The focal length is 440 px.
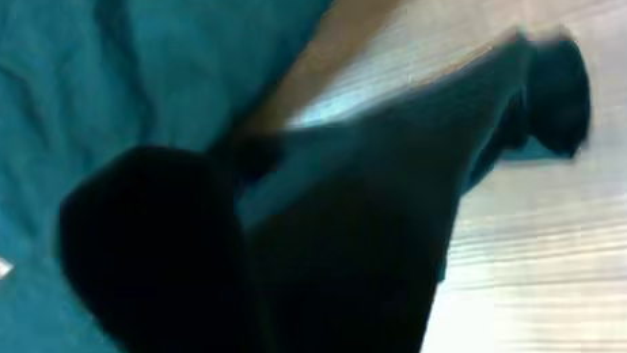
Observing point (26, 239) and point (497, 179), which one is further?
point (26, 239)

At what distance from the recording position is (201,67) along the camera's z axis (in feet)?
1.027

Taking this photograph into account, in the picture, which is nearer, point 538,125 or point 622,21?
point 622,21

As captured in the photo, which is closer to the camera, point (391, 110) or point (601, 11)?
point (601, 11)

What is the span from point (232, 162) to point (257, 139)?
2.4 centimetres

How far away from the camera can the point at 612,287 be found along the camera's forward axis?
0.782ft

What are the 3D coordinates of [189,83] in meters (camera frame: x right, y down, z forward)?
(-0.090, -0.067, 0.323)

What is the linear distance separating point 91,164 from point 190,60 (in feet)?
0.476

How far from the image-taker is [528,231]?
0.250 metres

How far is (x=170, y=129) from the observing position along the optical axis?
344 mm

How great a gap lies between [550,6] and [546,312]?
0.565ft

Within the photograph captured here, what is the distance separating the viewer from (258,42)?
0.944ft

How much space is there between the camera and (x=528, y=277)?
0.258 m

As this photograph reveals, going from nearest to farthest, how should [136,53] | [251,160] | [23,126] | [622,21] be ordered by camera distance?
[622,21]
[251,160]
[136,53]
[23,126]

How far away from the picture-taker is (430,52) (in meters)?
0.244

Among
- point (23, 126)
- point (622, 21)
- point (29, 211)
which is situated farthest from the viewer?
point (29, 211)

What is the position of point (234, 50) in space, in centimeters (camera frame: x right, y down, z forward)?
(-5.3, -8.3, 29.8)

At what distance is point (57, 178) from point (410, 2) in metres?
0.346

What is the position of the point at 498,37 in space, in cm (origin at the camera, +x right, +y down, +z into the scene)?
(9.5, -7.1, 22.8)

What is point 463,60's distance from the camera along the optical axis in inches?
9.42

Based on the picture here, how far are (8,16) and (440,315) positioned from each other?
41.5 cm

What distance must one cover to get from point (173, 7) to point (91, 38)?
80 millimetres

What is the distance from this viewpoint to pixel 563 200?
0.237 metres
